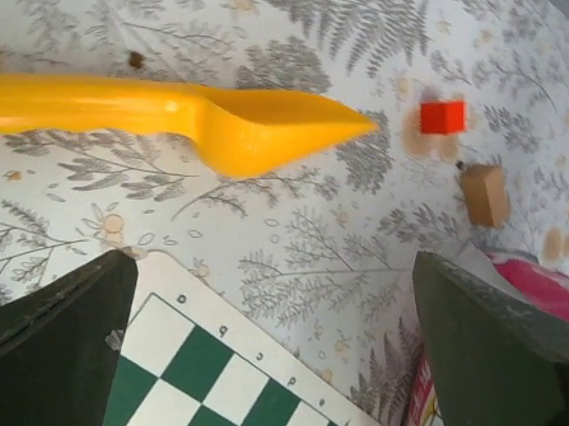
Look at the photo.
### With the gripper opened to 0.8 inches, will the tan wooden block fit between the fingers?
No.

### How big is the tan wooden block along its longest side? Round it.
2 inches.

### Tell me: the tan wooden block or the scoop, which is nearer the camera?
The scoop.

